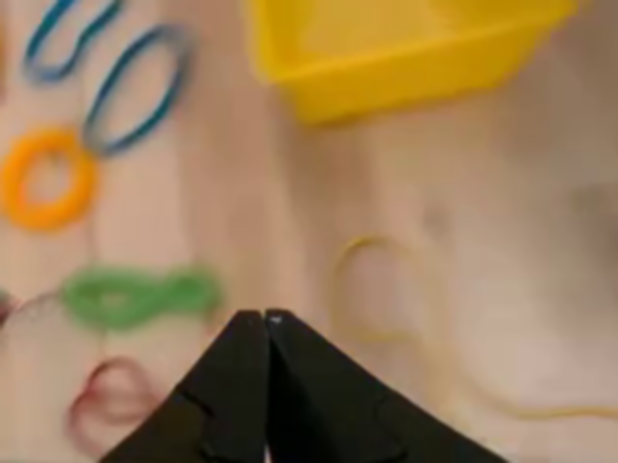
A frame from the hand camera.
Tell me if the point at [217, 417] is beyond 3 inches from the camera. no
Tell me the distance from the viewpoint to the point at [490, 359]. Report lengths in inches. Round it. 10
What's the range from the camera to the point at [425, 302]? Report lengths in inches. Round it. 10
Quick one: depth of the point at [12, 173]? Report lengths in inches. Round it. 12
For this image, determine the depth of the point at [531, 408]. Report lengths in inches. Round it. 10
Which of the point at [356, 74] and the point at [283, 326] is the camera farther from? point at [356, 74]
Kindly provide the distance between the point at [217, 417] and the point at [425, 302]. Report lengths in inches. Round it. 8
